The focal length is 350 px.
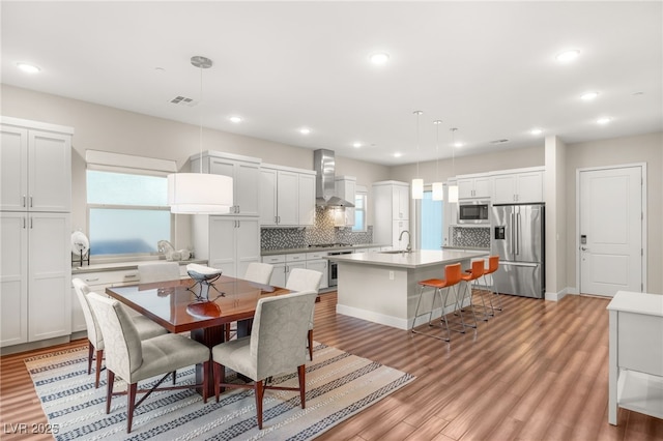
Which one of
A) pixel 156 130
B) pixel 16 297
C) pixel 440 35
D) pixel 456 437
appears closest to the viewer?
pixel 456 437

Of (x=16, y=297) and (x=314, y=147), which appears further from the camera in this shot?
(x=314, y=147)

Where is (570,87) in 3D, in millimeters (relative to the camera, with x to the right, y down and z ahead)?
(2674, -1491, 3865)

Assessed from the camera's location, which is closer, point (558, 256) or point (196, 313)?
point (196, 313)

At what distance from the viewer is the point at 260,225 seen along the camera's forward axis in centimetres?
590

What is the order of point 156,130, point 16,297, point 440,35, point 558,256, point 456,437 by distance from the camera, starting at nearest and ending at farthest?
point 456,437, point 440,35, point 16,297, point 156,130, point 558,256

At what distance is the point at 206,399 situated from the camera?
8.60 feet

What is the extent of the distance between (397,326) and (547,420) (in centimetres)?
215

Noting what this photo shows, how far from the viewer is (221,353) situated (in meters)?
2.47

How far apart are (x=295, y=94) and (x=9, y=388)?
3873 millimetres

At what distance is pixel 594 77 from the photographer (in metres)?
3.59

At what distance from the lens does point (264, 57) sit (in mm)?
3193

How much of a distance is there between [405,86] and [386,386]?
3062mm

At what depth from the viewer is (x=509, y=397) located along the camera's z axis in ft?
8.89

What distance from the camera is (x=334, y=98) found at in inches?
168

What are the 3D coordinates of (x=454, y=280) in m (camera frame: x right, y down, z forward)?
(1.46, 0.71, 4.11)

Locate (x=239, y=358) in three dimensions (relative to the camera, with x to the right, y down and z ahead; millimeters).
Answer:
(-623, 940, 2346)

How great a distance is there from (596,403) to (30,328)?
5.28m

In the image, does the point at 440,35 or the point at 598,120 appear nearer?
the point at 440,35

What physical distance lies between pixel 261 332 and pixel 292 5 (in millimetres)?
2247

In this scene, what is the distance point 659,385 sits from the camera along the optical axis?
99.7 inches

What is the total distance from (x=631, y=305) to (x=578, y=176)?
511 cm

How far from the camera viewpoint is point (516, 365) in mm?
3289
